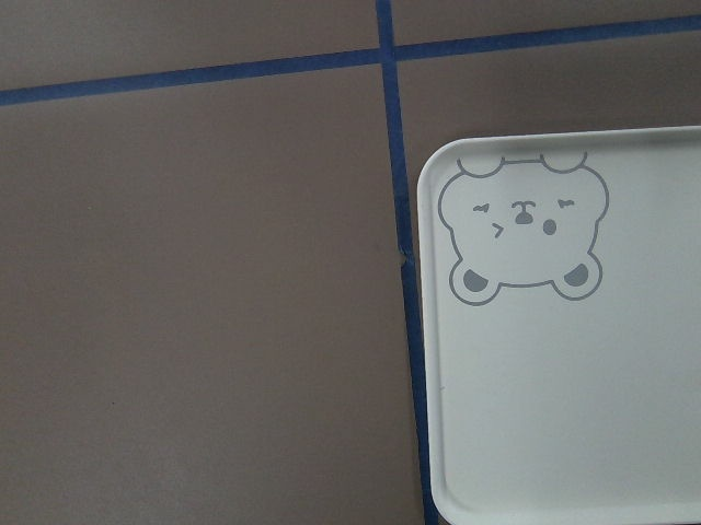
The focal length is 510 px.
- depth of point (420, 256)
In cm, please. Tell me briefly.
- 34.8 cm, roughly.
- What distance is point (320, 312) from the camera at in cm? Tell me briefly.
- Somewhere near 35.3 cm.
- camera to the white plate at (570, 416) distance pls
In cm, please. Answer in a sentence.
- I'd estimate 35.1 cm.
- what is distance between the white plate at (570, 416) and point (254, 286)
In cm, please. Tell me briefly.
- Around 23.5 cm, point to point.
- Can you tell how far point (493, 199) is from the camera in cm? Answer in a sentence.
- That's 34.3 cm.
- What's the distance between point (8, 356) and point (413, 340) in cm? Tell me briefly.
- Roughly 28.7 cm.
